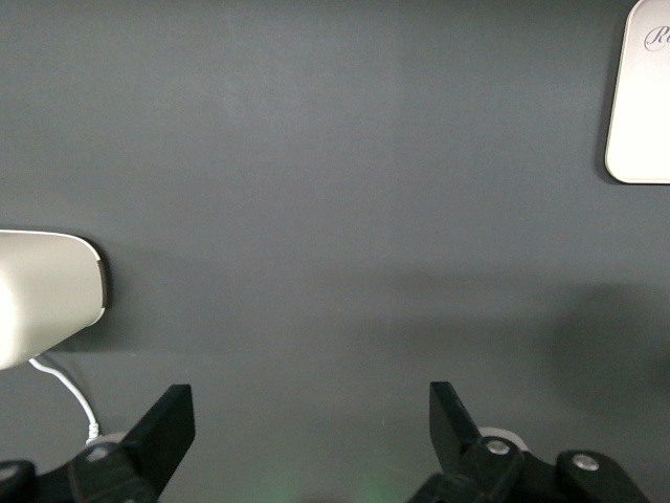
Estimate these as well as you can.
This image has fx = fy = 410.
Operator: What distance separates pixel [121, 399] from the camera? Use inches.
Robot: Around 24.1 inches
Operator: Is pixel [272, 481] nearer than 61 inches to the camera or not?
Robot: Yep
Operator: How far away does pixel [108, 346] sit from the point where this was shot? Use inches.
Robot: Around 23.4 inches
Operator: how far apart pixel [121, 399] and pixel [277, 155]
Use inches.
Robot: Around 17.3 inches
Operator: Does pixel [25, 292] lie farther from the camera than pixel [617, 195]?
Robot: Nope
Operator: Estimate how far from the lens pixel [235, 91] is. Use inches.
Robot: Around 20.1 inches
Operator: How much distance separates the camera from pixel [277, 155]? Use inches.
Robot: Around 20.7 inches
